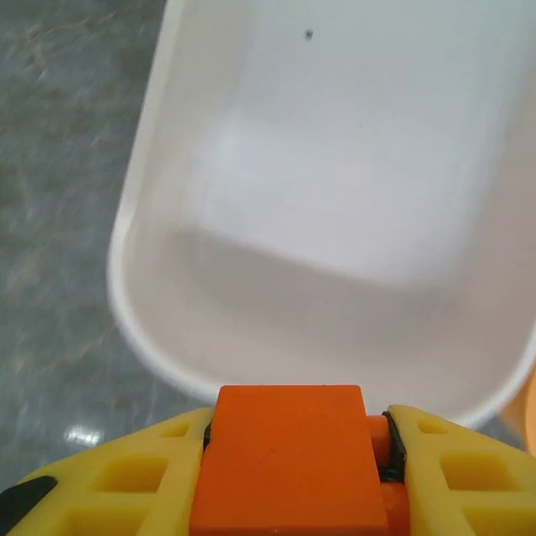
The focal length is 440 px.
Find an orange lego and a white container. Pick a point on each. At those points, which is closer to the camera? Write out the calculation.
Orange lego: at (286, 467), depth ≈ 6.7 cm
White container: at (135, 305), depth ≈ 15.3 cm
Compare the depths: 6.7 < 15.3
Closer to the camera: orange lego
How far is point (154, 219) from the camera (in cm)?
17.4
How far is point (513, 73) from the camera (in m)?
0.214
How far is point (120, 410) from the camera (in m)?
0.221
